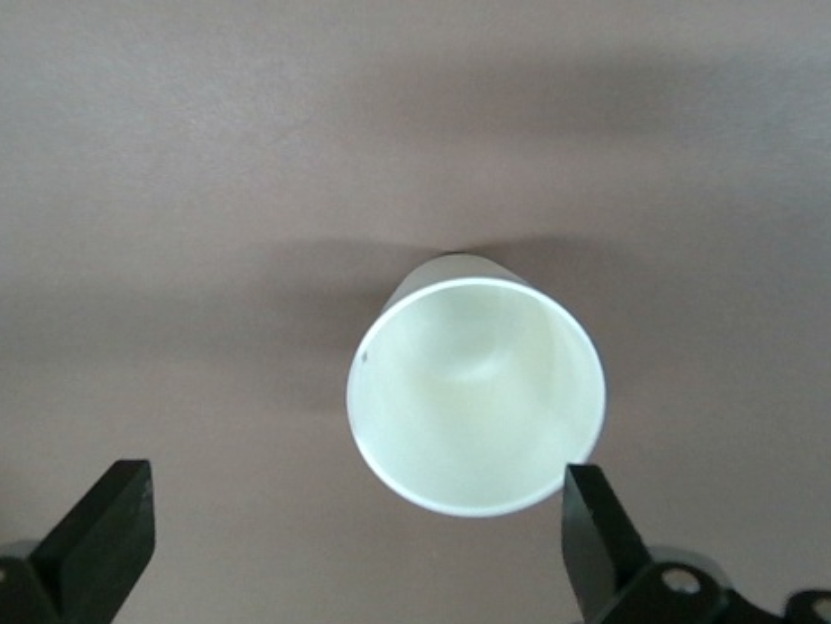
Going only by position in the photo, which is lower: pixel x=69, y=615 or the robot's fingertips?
pixel x=69, y=615
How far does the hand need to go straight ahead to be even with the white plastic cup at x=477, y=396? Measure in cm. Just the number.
12.2
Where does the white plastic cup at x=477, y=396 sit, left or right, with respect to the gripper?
right
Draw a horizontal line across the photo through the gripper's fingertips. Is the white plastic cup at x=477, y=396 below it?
no
